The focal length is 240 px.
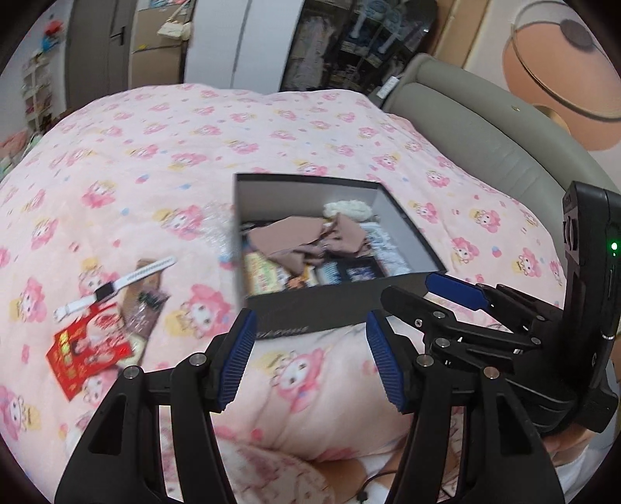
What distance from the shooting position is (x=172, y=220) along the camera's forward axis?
38.3 centimetres

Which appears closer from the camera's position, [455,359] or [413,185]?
[455,359]

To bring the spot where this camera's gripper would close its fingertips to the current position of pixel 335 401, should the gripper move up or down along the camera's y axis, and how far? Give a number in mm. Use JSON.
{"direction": "down", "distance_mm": 139}

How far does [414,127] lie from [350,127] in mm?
468

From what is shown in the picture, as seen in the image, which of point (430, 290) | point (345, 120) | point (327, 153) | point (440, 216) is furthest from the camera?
point (345, 120)

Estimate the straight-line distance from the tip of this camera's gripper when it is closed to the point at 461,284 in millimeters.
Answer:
124

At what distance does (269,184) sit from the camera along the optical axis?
1.322ft

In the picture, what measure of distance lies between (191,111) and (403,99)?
1163mm

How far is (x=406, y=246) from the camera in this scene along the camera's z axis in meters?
0.412

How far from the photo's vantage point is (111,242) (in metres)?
0.309

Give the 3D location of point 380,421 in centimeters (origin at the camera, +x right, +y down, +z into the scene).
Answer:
(8.9, 20.7, 23.1)

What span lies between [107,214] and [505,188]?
1.213m

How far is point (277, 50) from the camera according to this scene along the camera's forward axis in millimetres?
1308

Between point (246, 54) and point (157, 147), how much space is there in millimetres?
1423

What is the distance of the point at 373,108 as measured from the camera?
971mm

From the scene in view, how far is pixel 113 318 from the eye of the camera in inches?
9.43

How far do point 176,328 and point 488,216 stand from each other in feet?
2.500

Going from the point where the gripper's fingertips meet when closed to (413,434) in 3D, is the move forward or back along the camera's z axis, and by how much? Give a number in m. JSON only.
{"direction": "back", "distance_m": 0.085}

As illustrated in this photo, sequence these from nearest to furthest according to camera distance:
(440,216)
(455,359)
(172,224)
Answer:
(455,359)
(172,224)
(440,216)

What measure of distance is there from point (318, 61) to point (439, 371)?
2135 mm

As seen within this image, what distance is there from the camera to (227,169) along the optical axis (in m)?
0.513

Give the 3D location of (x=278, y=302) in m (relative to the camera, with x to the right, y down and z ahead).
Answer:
(-0.031, 0.052, 0.246)

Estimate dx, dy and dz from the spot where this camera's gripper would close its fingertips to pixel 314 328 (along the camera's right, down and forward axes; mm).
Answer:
(9, 68, 186)

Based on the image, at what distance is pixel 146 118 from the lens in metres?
0.604

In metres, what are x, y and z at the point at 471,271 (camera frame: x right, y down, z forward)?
(0.380, 0.042, 0.462)

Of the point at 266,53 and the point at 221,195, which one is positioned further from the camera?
the point at 266,53
